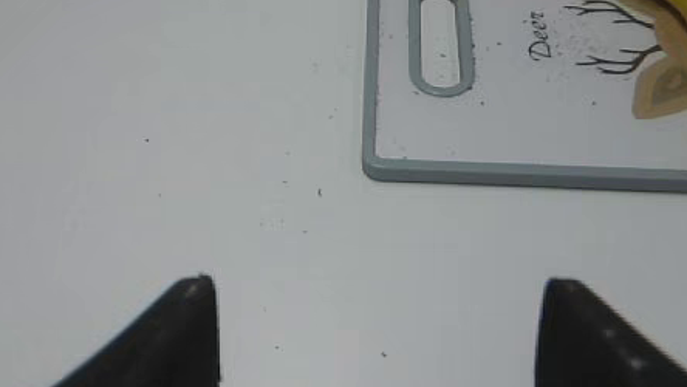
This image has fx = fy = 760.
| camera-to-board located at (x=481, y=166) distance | 0.42m |
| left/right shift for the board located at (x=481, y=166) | right: 0.06m |
